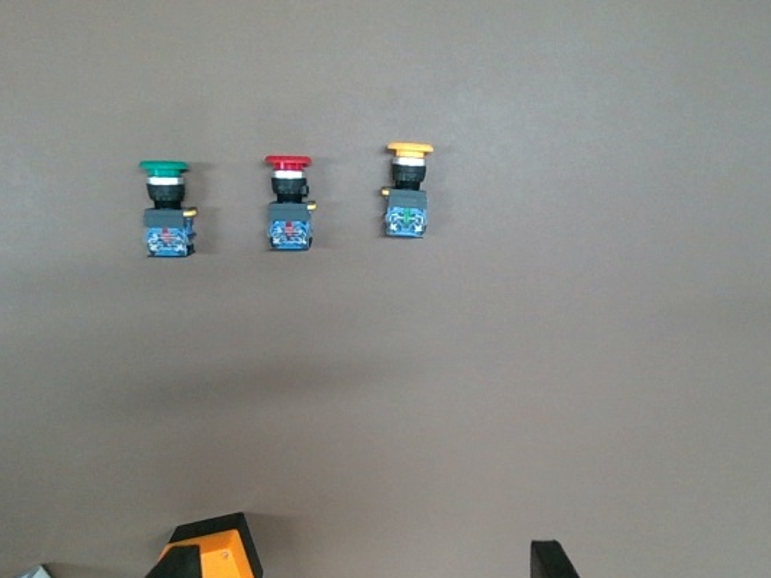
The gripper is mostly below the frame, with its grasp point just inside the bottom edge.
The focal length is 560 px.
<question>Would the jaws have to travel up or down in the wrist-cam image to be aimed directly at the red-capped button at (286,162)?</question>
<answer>Go up to aim at the red-capped button at (286,162).</answer>
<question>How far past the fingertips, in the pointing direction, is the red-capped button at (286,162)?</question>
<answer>The red-capped button at (286,162): 12 inches.</answer>
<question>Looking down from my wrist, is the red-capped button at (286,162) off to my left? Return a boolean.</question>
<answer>true</answer>
